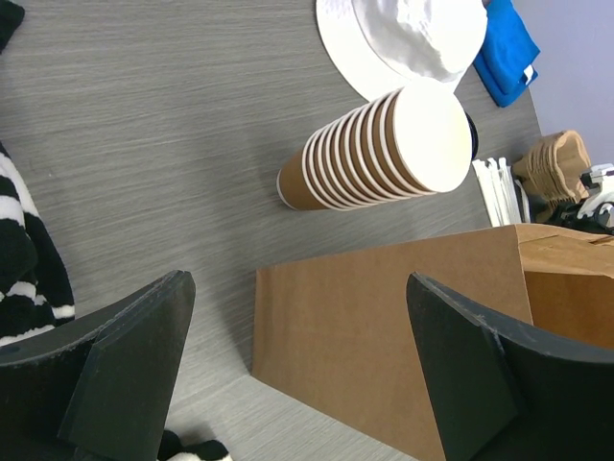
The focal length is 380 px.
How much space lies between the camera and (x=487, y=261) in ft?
0.572

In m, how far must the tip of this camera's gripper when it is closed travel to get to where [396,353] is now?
0.107

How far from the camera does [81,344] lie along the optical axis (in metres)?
0.076

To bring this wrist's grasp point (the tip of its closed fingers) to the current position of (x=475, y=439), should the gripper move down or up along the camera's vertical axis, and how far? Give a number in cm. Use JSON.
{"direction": "down", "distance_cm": 3.2}

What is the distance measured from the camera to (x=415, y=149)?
27.2cm

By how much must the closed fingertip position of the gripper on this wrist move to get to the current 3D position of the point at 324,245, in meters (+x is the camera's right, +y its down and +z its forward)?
(0.024, -0.002, 0.326)

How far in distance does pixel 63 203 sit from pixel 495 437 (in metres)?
0.379

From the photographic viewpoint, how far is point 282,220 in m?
0.449

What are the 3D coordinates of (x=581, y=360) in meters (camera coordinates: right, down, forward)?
(0.044, 0.021, 0.060)

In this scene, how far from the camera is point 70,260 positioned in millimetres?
340

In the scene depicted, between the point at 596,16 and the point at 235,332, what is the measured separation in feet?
2.675

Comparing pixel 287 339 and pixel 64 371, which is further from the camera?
pixel 287 339

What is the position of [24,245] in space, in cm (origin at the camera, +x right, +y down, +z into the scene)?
(-18.9, 0.9, 24.8)

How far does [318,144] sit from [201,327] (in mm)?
220

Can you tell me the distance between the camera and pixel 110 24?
37.7cm

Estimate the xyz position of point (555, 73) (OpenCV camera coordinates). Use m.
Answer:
(0.495, -0.317, 0.743)

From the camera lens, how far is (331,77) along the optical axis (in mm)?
506

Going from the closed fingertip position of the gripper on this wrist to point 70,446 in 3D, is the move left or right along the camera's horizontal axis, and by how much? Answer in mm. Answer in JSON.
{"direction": "left", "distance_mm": 43}

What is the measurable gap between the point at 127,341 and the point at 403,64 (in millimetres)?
517

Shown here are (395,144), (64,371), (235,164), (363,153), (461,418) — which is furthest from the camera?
(235,164)

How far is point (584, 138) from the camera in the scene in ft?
2.403

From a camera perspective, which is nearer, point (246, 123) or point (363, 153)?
point (363, 153)

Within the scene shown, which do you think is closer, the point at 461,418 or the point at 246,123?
the point at 461,418

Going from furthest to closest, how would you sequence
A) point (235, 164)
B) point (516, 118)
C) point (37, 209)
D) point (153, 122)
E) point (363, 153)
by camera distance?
point (516, 118)
point (235, 164)
point (153, 122)
point (37, 209)
point (363, 153)

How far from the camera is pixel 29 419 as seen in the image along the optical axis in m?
0.061

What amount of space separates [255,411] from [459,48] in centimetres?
50.6

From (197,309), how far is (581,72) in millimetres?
807
